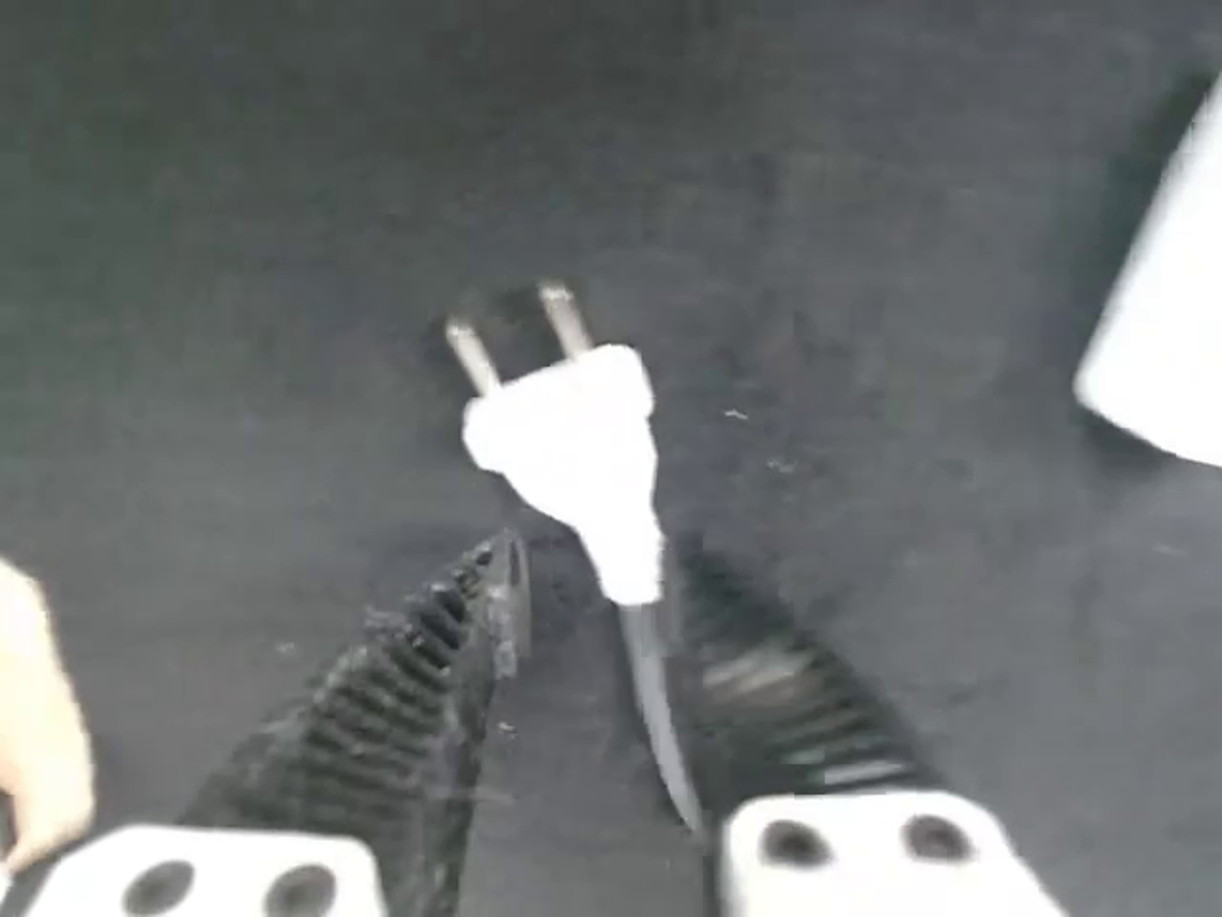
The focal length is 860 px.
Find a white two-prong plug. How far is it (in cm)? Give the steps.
Location: (566, 434)
Opposite edges: (477, 462), (652, 434)
Size in pixels = sqrt((652 - 477)^2 + (462 - 434)^2) = 177 px
Real size: about 2.6 cm
Distance from the camera = focal length * real size / size in pixels = 860 * 2.6 / 177 = 12.6 cm
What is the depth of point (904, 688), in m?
0.157
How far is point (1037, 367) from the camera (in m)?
0.131
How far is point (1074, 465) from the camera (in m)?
0.139
